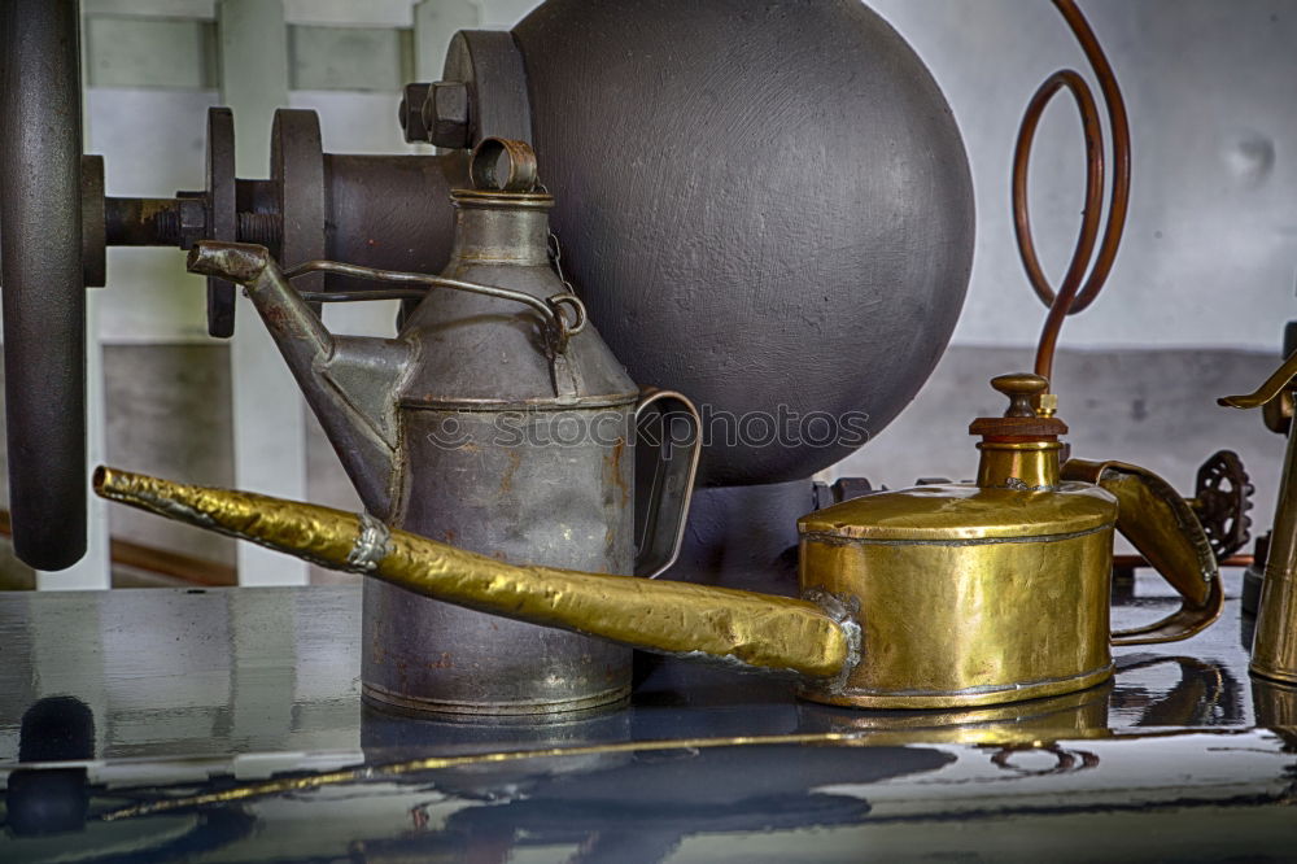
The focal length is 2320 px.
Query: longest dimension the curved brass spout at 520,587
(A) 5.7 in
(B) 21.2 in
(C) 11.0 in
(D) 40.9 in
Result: (C)
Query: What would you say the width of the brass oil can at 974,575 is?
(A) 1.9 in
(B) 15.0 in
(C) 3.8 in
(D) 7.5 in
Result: (C)
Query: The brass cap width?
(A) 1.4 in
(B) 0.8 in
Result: (A)
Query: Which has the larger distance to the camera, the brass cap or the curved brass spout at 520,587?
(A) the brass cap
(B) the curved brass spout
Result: (A)
